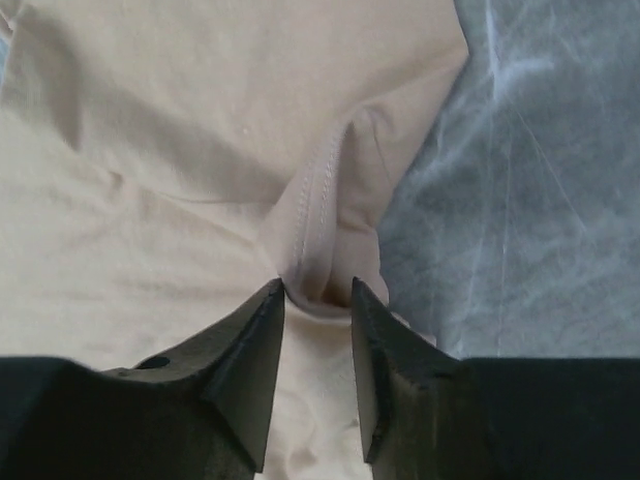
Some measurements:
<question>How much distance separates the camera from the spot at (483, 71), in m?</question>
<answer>0.155 m</answer>
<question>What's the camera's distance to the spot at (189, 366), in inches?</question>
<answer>2.9 in</answer>
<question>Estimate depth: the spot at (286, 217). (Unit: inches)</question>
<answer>6.2 in</answer>
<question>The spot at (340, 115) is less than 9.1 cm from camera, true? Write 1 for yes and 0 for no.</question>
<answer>0</answer>
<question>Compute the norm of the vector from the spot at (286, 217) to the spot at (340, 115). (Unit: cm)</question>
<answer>5.1 cm</answer>
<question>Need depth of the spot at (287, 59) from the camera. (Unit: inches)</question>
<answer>6.6 in</answer>
